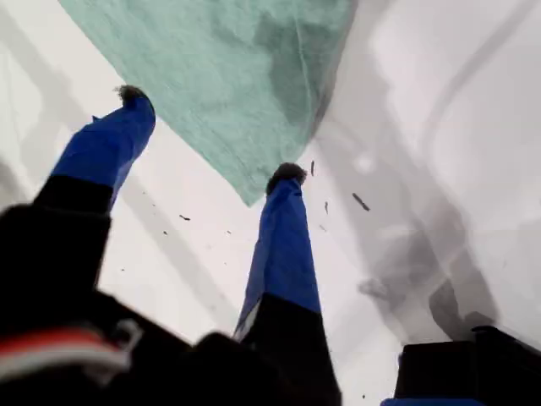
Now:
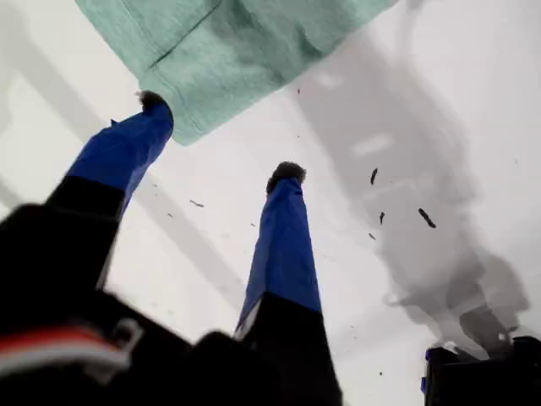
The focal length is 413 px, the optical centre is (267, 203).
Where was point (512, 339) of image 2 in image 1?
[471, 330]
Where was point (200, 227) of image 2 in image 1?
[188, 240]
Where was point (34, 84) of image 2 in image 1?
[69, 125]
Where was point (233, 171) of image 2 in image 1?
[211, 180]
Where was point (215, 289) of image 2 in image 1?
[203, 310]
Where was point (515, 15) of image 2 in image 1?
[386, 22]
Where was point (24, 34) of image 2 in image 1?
[65, 86]
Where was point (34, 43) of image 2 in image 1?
[72, 93]
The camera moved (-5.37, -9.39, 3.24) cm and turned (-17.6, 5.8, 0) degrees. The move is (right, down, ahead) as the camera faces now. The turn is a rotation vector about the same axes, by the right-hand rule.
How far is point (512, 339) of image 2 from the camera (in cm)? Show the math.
Same point in image 1: (471, 330)
Lens distortion: small
Without the rotation = (471, 330) rotated by (17.6, -5.8, 0) degrees = (414, 197)
Parallax in y = 197 - 339 = -142 px
Pixels from centre = 197 - 203 = -6 px
Depth = (focal length * move down - pixels from centre * move ahead) / parallax = (413 * (-9.39) - (-6) * 3.24) / (-142) = (-3878.07 - (-19.44)) / (-142) = -3858.63 / (-142) = 27.2 cm
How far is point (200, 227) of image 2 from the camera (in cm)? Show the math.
Same point in image 1: (188, 240)
Lens distortion: small
Without the rotation = (188, 240) rotated by (17.6, -5.8, 0) degrees = (141, 111)
Parallax in y = 111 - 227 = -116 px
Pixels from centre = 111 - 203 = -92 px
Depth = (focal length * move down - pixels from centre * move ahead) / parallax = (413 * (-9.39) - (-92) * 3.24) / (-116) = (-3878.07 - (-298.08)) / (-116) = -3579.99 / (-116) = 30.9 cm
